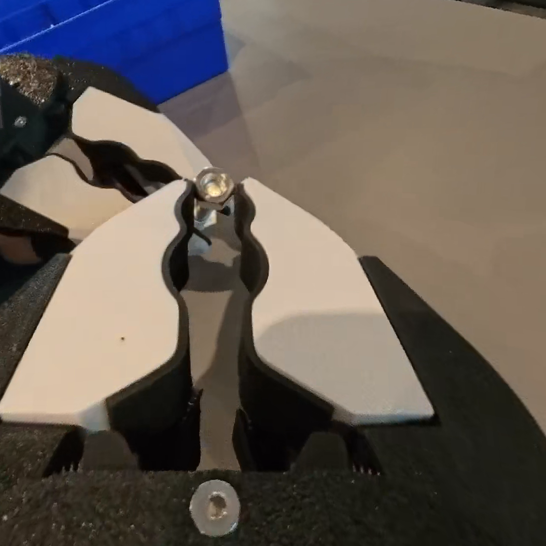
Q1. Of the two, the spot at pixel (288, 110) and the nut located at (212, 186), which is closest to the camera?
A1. the nut located at (212, 186)

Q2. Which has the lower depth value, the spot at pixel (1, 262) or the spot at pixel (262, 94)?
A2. the spot at pixel (1, 262)

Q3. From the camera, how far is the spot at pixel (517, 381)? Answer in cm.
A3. 19.2 centimetres

